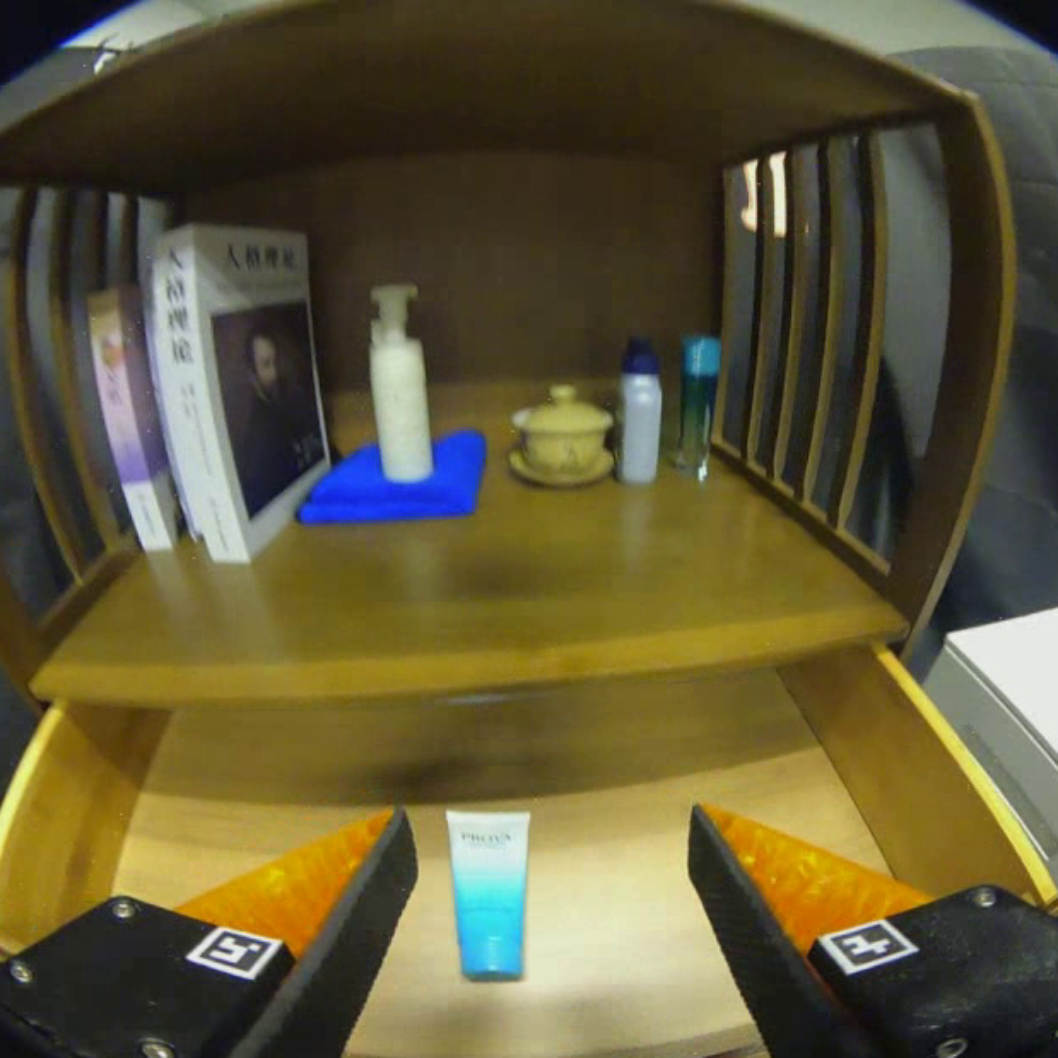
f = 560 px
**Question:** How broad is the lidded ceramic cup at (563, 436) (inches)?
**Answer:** roughly 2.8 in

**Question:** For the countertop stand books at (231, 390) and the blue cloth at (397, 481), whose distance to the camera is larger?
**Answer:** the blue cloth

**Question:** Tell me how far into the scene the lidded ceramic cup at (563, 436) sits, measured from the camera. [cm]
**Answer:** roughly 41.3 cm

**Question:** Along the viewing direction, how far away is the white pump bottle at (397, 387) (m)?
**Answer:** roughly 0.394 m

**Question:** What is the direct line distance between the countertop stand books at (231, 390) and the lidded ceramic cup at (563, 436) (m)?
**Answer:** roughly 0.244 m

